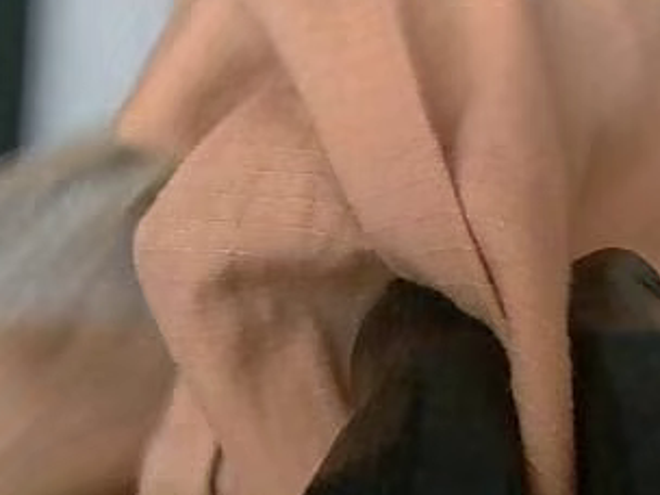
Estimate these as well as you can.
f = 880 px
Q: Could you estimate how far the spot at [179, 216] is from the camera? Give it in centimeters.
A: 9.3 centimeters
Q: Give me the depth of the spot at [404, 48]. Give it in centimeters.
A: 7.8 centimeters
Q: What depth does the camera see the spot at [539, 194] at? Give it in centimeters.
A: 7.1 centimeters
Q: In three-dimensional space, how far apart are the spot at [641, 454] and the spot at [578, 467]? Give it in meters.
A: 0.006 meters
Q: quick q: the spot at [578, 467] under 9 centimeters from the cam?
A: yep
